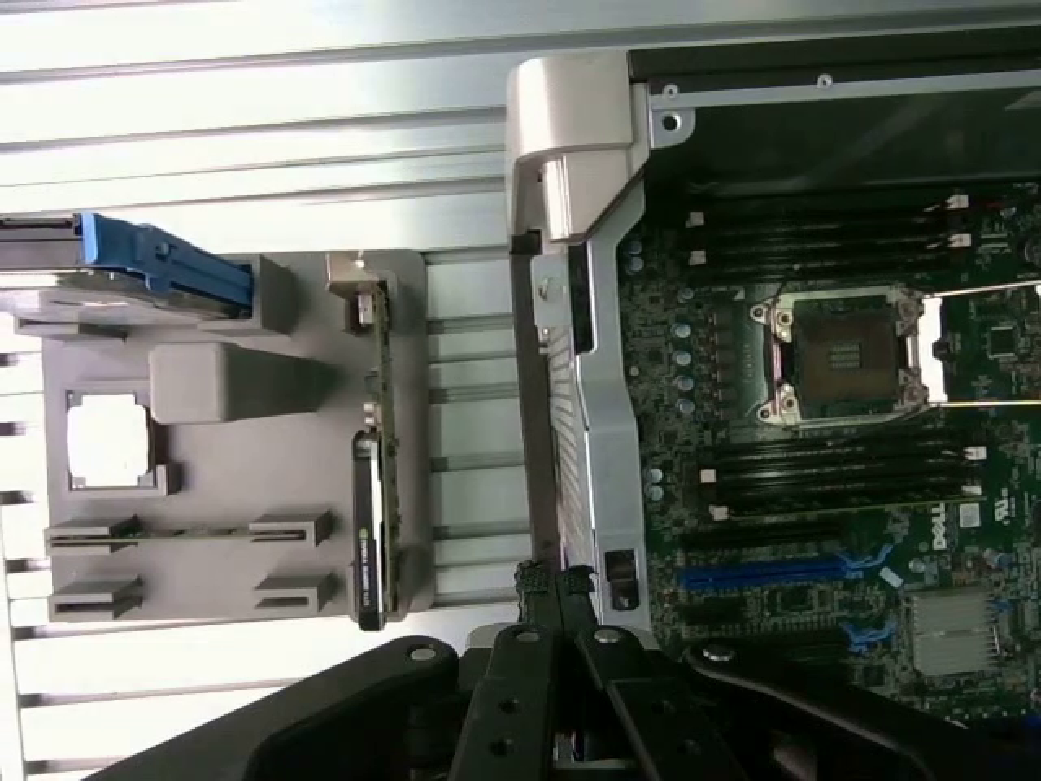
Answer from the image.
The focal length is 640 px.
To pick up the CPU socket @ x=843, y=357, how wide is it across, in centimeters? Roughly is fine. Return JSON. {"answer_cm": 8}
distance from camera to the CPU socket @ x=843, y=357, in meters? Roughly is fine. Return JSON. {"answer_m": 0.35}
